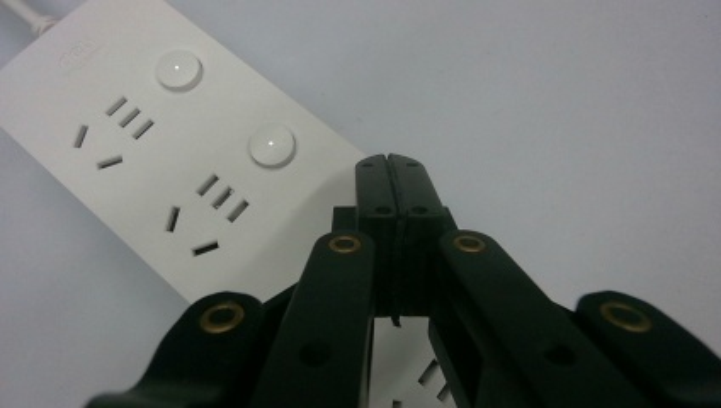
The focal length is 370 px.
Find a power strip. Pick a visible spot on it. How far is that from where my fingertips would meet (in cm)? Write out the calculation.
Where the fingertips would meet: at (376, 188), depth ≈ 10.8 cm
Power strip: at (208, 169), depth ≈ 11.6 cm
Forward = object depth − fingertip depth = 11.6 − 10.8 = 0.8 cm
Right of the fingertips ≈ -5.3 cm
Down from the fingertips ≈ -0.6 cm
Distance = √(forward² + right² + down²) = √(0.8² + (-5.3)² + (-0.6)²) = 5.4 cm
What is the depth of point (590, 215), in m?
0.146
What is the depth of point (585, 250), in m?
0.142
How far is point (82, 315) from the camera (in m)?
0.132
